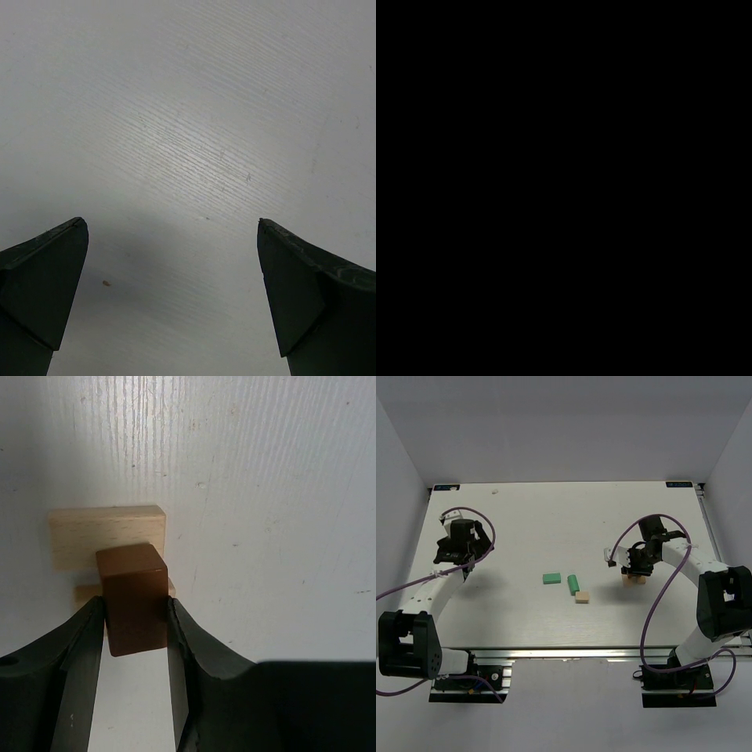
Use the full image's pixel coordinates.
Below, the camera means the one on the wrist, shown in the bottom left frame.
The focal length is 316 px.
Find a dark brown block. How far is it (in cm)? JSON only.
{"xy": [134, 599], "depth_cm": 14.5}
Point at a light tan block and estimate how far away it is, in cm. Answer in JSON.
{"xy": [106, 535], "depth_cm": 16.0}
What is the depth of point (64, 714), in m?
0.071
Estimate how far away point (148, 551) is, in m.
0.157
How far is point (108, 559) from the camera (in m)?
0.151
